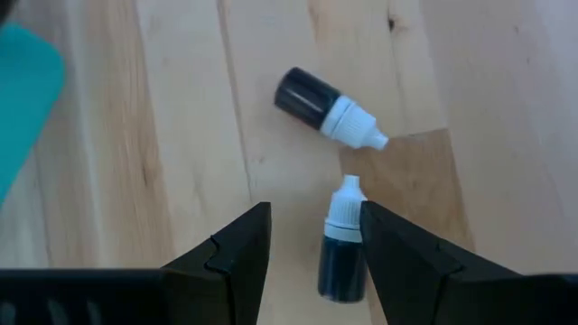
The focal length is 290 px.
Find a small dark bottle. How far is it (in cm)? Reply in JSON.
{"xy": [341, 262], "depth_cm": 11.0}
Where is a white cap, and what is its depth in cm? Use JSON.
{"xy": [341, 221], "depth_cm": 11.2}
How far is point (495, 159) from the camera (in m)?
0.12
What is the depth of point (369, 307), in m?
0.12
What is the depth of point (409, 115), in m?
0.12
